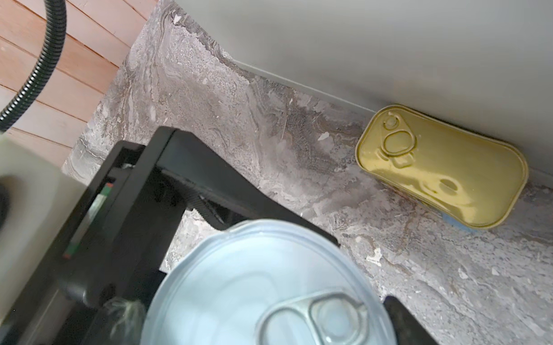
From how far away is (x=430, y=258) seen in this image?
0.812 ft

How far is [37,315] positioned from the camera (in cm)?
10.4

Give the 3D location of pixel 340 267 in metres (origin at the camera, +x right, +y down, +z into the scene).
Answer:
(0.018, 0.025, 0.090)

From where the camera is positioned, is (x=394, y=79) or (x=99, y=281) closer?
(x=99, y=281)

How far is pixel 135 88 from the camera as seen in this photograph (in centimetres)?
52.8

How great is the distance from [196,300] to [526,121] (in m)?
0.183

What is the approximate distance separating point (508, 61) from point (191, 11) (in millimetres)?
280

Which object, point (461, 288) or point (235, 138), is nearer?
point (461, 288)

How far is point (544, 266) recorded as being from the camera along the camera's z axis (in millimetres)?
216

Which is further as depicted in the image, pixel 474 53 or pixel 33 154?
pixel 474 53

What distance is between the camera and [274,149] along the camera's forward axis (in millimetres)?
345

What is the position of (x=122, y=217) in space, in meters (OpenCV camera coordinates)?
(-0.058, 0.015, 0.111)

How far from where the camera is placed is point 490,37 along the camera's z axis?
0.405ft

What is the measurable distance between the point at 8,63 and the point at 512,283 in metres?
0.757

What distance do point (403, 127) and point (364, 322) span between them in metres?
0.176

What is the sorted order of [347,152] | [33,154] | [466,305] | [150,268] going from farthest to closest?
1. [347,152]
2. [466,305]
3. [150,268]
4. [33,154]

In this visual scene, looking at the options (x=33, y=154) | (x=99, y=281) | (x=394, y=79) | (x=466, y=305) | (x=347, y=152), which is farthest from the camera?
(x=347, y=152)

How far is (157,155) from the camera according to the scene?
0.121 m

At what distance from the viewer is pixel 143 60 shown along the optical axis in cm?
54.5

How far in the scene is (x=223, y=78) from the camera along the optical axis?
1.373 ft

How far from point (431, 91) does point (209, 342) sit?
17.9cm

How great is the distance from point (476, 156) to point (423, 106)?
0.145ft

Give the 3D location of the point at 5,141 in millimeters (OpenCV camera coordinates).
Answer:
(-62, -7, 65)
